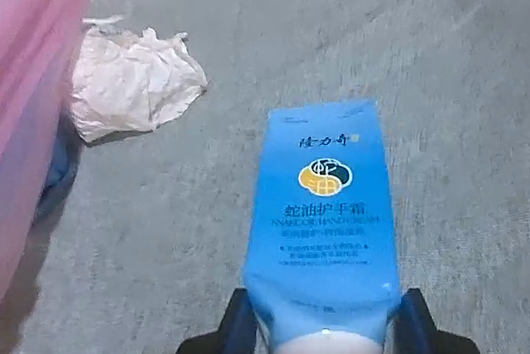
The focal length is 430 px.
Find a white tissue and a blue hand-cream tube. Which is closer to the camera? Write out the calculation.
White tissue: pixel (128, 79), depth ≈ 18.4 cm
Blue hand-cream tube: pixel (320, 267), depth ≈ 12.3 cm
Comparison: 12.3 < 18.4
Answer: blue hand-cream tube
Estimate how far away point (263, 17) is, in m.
0.25
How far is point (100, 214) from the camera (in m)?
0.17
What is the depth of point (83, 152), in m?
0.20
